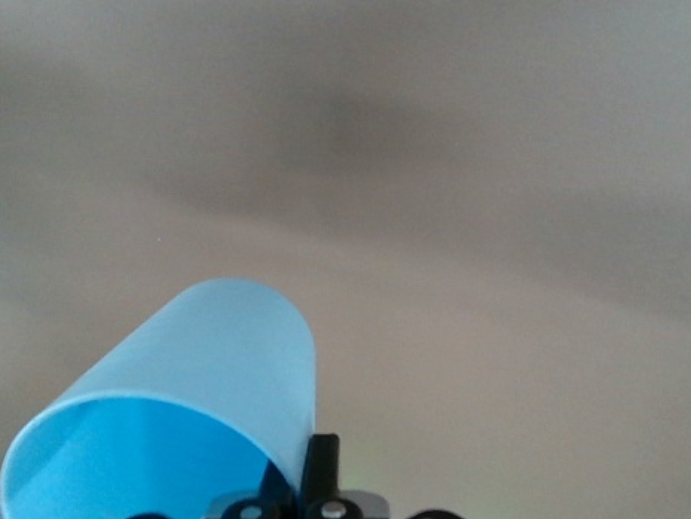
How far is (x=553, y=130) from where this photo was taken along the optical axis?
0.284 m

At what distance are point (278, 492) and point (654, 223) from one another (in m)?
0.250

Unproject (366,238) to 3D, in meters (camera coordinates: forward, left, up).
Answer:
(0.362, -0.013, 0.013)

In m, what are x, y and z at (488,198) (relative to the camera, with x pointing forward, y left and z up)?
(0.317, -0.079, 0.034)

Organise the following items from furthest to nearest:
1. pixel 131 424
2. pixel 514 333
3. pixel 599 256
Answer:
pixel 514 333 → pixel 599 256 → pixel 131 424

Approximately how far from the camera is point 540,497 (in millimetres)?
448

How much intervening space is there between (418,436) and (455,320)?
12.9 centimetres

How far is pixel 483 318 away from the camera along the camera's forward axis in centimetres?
36.7

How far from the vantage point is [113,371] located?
14.0 cm

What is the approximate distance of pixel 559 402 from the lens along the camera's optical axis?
1.264 ft

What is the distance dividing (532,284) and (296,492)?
24.3cm

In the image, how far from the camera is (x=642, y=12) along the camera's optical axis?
24.2cm

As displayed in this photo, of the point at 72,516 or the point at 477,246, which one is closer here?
the point at 72,516

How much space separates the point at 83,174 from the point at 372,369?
254mm

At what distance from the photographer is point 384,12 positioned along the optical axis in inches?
10.99

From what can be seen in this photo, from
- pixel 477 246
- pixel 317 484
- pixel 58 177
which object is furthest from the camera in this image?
pixel 58 177

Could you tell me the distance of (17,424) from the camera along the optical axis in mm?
713

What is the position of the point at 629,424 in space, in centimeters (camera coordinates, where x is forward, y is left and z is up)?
(37.6, -18.6, -10.8)

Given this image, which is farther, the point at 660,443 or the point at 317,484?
the point at 660,443

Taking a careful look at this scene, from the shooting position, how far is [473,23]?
0.268 meters

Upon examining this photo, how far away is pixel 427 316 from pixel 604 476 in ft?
0.588

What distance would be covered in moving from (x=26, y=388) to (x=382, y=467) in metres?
0.421

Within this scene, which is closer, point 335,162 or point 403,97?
point 403,97
